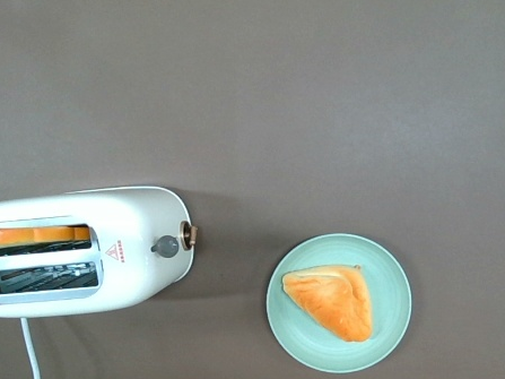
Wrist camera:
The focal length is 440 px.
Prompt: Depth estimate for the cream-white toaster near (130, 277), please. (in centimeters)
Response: Approximately 46.2 centimeters

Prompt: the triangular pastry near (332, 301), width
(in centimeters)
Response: Approximately 10.3 centimeters

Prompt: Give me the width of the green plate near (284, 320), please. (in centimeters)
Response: Approximately 20.3 centimeters

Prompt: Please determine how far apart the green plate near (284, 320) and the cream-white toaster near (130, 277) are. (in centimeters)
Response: Approximately 23.2 centimeters

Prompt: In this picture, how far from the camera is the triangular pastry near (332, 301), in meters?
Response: Approximately 0.576 meters

